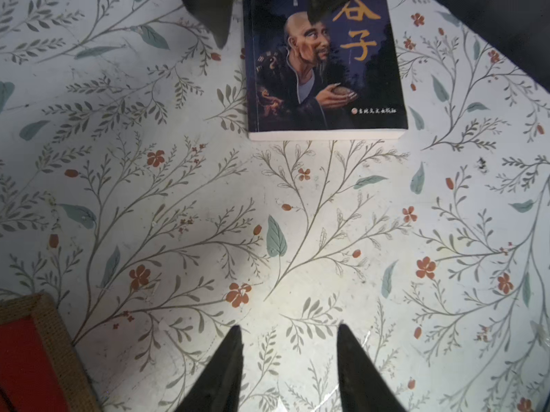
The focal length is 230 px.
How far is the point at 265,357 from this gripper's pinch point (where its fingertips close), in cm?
10.0

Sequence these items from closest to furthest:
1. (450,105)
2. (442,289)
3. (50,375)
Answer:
(50,375) → (442,289) → (450,105)

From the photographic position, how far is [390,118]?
8.10 inches

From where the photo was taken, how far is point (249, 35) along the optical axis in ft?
0.717

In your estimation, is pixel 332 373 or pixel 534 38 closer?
pixel 332 373

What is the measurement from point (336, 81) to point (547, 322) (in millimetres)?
281

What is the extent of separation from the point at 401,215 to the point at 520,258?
0.122 meters

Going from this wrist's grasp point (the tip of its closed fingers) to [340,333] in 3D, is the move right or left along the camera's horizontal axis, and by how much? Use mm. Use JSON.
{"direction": "right", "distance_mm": 20}

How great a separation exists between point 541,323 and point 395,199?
16.6 centimetres

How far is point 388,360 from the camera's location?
0.593 feet

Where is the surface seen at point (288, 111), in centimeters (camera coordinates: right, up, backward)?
(1.2, 7.9, -20.3)

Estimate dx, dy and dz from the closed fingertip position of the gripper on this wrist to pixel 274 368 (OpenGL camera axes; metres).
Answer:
(-0.006, -0.065, -0.080)

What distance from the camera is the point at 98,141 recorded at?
0.200 meters

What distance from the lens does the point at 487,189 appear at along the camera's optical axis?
216 mm

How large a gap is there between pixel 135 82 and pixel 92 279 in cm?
15.8

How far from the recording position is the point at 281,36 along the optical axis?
0.717 feet

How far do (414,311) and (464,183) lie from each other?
0.415 ft

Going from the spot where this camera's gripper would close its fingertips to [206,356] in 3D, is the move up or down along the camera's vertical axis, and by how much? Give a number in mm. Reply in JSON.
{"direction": "down", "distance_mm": 54}

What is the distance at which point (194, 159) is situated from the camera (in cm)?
20.3

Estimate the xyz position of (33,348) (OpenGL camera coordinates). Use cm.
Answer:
(-15.9, -8.8, -16.2)

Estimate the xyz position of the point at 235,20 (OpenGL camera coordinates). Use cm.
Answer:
(-3.9, 17.6, -23.5)

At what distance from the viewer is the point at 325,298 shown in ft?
0.614

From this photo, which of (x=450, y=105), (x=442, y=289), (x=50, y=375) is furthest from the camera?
(x=450, y=105)

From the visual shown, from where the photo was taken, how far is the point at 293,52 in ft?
0.708

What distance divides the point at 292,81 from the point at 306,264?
0.154 meters

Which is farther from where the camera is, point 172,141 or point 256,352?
point 172,141
